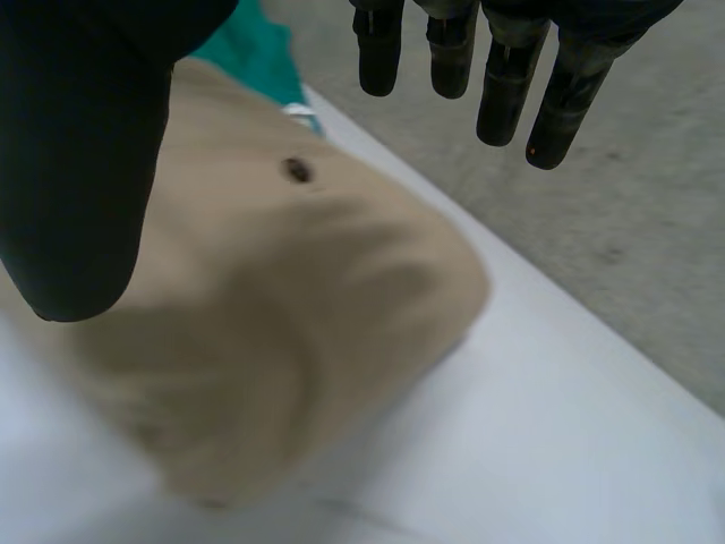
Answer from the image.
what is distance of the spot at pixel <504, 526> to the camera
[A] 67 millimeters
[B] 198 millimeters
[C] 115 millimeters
B
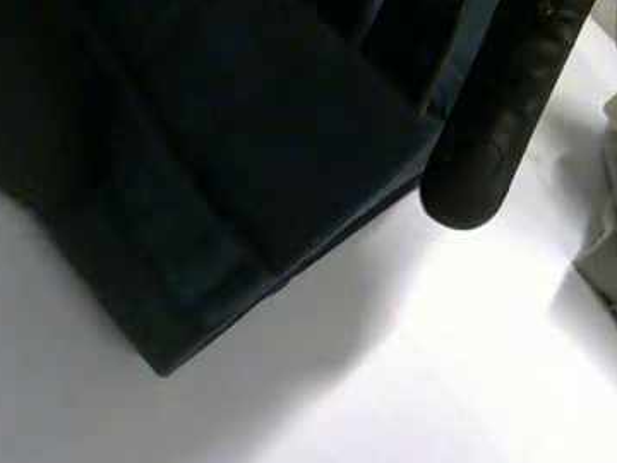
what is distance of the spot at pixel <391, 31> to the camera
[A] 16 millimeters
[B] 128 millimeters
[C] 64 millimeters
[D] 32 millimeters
B
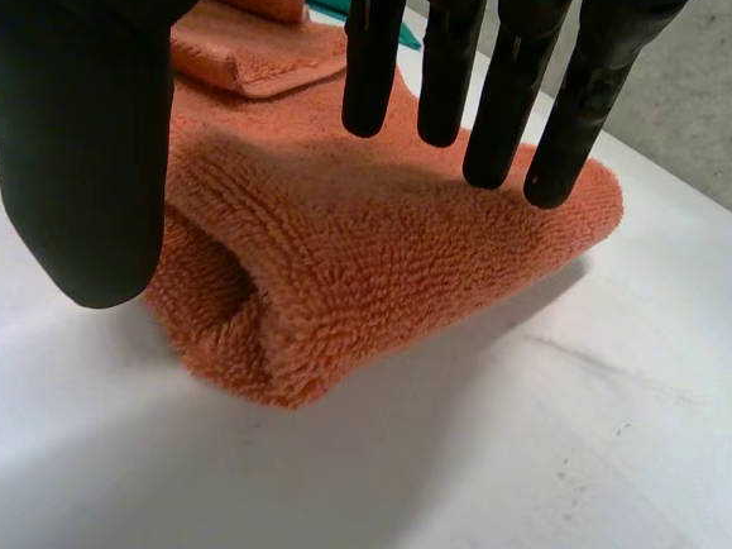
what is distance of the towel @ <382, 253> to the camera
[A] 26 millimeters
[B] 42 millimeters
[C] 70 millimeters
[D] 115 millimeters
D
